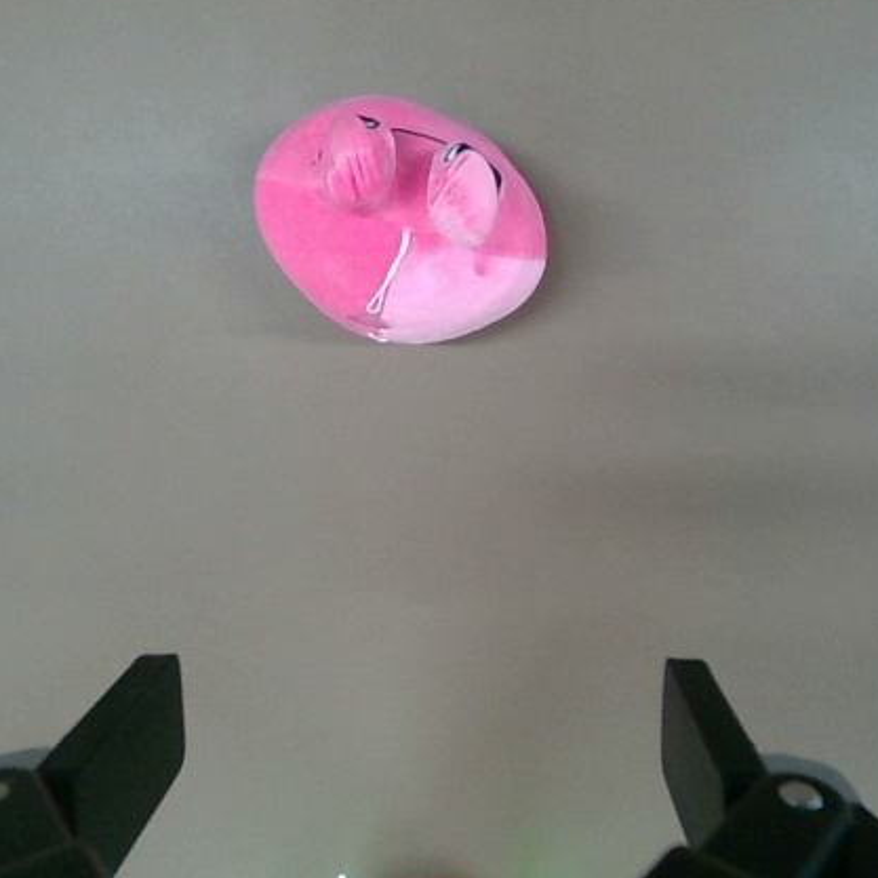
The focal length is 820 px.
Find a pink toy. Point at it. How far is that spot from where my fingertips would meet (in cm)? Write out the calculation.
Where the fingertips would meet: pixel (422, 707), depth ~ 16.4 cm
Pink toy: pixel (398, 220), depth ~ 45.7 cm
Forward = object depth - fingertip depth = 45.7 - 16.4 = 29.3 cm
Right of the fingertips ~ -3.2 cm
Down from the fingertips ~ -16.2 cm
Total distance = sqrt(forward**2 + right**2 + down**2) = sqrt(29.3**2 + (-3.2)**2 + (-16.2)**2) = 33.6 cm
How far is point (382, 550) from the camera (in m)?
0.642
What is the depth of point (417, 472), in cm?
63.1
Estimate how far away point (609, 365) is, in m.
0.614
